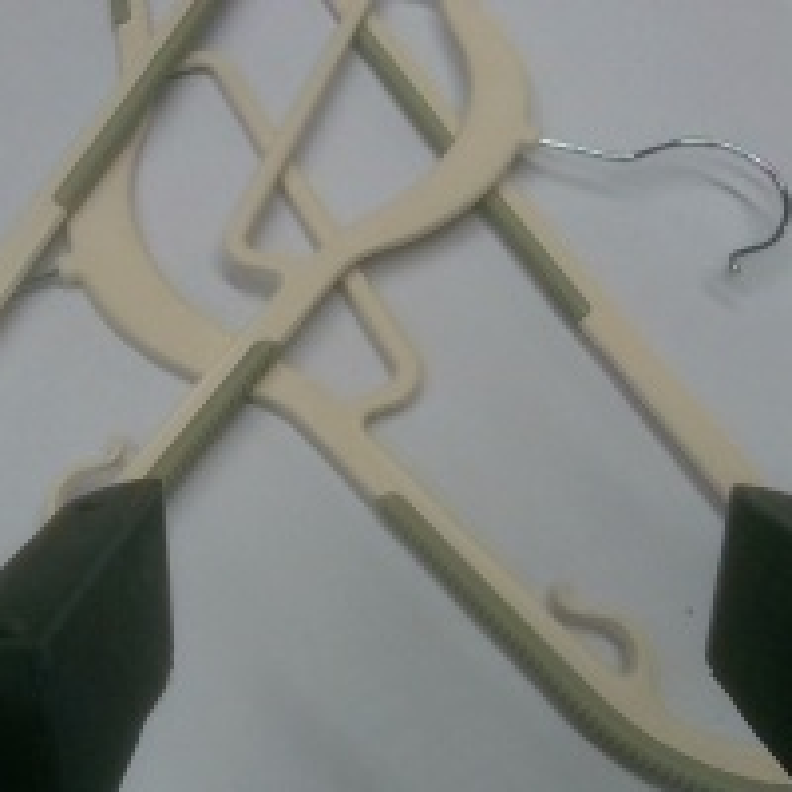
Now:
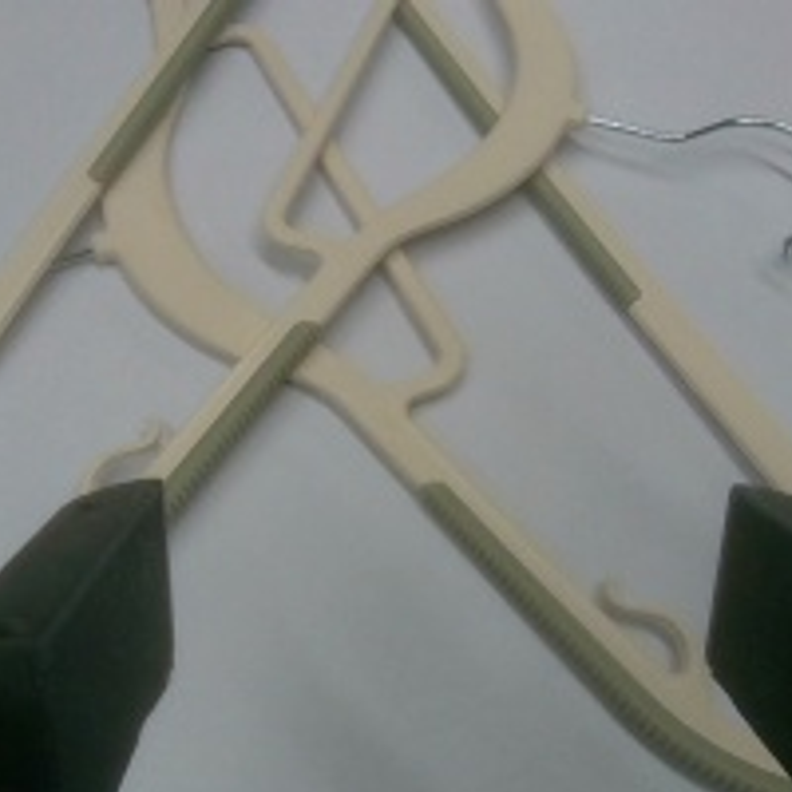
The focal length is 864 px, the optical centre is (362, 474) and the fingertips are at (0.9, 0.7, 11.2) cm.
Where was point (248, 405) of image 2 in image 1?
[210, 421]
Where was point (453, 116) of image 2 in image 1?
[410, 139]
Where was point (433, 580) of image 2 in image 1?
[390, 588]
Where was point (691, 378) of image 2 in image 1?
[640, 389]
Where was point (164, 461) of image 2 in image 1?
[127, 476]
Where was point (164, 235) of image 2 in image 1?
[128, 257]
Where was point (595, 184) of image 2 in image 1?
[548, 203]
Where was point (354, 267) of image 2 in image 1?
[313, 286]
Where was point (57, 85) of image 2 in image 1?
[24, 111]
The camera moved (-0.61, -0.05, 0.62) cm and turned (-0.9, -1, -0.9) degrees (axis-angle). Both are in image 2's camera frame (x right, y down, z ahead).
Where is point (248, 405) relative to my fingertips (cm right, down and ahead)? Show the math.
Match in image 1: (210, 421)
Lens distortion: small
With the camera's turn undone = (210, 421) rotated by (0.9, 1, 0.9) degrees = (226, 405)
Parallax in x = 226 − 248 = -22 px
Pixels from centre = 226 − 362 = -136 px
Depth = (focal length × move right − pixels from centre × move ahead) / parallax = (864 × (-0.61) − (-136) × 0.62) / (-22) = (-527.04 − (-84.32)) / (-22) = -442.72 / (-22) = 20.1 cm
Right of the camera = (x − centre x) × depth / focal length = (248 − 362) × 20.1 / 864 = -2.7 cm
Down from the camera = (y − centre y) × depth / focal length = (405 − 474) × 20.1 / 864 = -1.6 cm
Offset = (right, down, depth) − fingertips = (-2.7, -1.6, 20.1) − (0.9, 0.7, 11.2) = (-3.6, -2.3, 8.9) cm
Would the fingertips close on that exact spot? no
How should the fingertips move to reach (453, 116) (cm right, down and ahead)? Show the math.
Match in image 1: (410, 139)
Lens distortion: small
With the camera's turn undone = (410, 139) rotated by (0.9, 1, 0.9) degrees = (431, 124)
Parallax in x = 431 − 453 = -22 px
Pixels from centre = 431 − 362 = 69 px
Depth = (focal length × move right − pixels from centre × move ahead) / parallax = (864 × (-0.61) − 69 × 0.62) / (-22) = (-527.04 − 42.78) / (-22) = -569.82 / (-22) = 25.9 cm
Right of the camera = (x − centre x) × depth / focal length = (453 − 362) × 25.9 / 864 = 2.7 cm
Down from the camera = (y − centre y) × depth / focal length = (116 − 474) × 25.9 / 864 = -10.7 cm
Offset = (right, down, depth) − fingertips = (2.7, -10.7, 25.9) − (0.9, 0.7, 11.2) = (1.8, -11.4, 14.7) cm
Would the fingertips close on that exact spot? no
